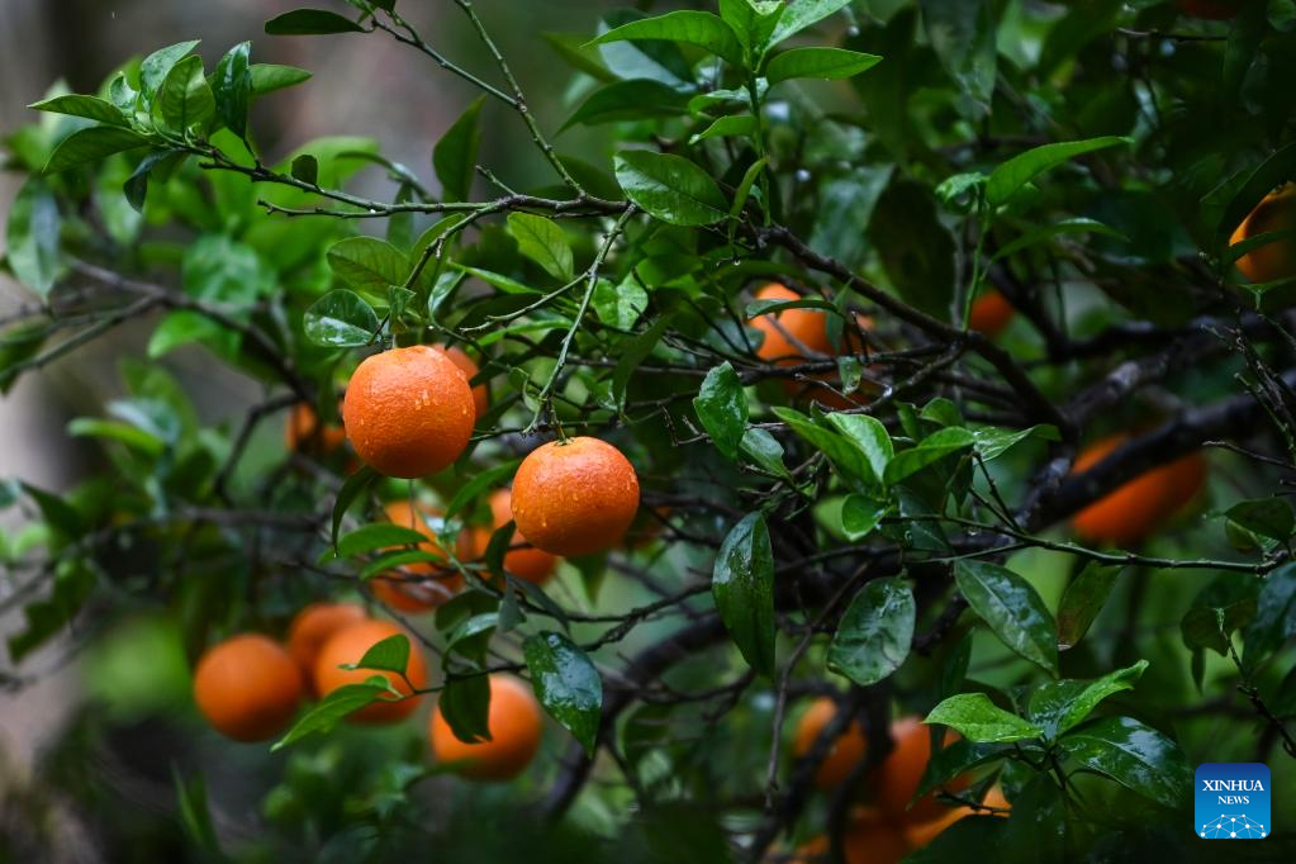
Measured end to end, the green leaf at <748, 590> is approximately 0.068 metres.
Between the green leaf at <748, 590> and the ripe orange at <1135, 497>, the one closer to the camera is the green leaf.
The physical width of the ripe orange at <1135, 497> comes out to 0.063 metres.
